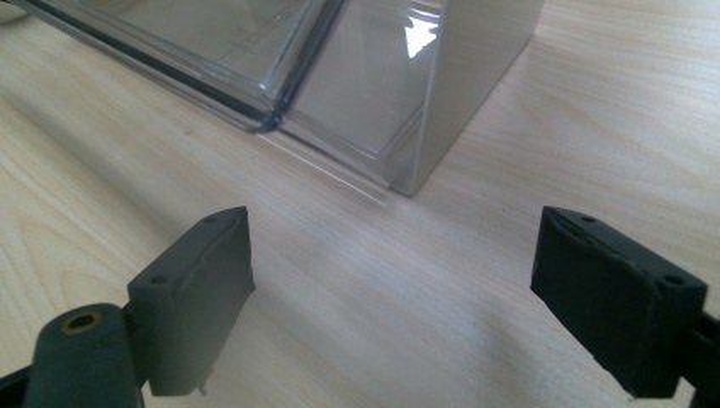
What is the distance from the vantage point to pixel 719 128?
15.5 centimetres

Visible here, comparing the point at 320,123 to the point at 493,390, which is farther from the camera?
the point at 320,123

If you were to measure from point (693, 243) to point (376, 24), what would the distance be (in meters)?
0.185

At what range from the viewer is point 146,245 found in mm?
154

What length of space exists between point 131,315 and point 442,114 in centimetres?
11.4

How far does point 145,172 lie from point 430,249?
0.139 m

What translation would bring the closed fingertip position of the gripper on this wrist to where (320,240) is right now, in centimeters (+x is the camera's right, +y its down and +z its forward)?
(-2.4, 0.8, 3.4)

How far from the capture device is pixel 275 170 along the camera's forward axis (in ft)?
0.552

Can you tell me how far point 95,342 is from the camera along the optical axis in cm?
5.5

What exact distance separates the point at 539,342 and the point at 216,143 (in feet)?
0.529

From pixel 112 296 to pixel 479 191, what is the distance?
15.1 cm

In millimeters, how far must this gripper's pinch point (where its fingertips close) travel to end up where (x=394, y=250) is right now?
31

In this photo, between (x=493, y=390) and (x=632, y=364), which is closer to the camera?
(x=632, y=364)

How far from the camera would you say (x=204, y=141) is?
0.183 meters

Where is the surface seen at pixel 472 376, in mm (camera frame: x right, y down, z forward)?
(35, 54, 115)

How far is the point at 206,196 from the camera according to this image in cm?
16.4

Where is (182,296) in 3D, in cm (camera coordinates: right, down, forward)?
(-3.2, 1.7, 6.6)

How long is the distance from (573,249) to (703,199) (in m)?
0.101

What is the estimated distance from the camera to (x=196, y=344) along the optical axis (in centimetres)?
7.1

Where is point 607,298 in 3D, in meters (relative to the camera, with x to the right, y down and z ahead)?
(0.049, 0.019, 0.073)

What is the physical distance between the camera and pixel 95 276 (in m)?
0.148

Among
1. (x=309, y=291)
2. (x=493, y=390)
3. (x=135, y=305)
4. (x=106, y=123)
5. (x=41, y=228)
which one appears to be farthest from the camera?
(x=106, y=123)

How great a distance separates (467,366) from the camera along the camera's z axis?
0.116 meters

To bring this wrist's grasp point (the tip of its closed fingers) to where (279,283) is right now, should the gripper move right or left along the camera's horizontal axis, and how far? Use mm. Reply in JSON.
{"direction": "left", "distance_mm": 39}

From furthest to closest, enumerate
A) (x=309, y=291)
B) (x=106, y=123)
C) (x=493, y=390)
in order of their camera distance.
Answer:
(x=106, y=123)
(x=309, y=291)
(x=493, y=390)

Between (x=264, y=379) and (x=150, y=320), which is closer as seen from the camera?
(x=150, y=320)

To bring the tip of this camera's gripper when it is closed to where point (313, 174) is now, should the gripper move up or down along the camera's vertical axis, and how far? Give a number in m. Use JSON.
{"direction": "up", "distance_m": 0.020}
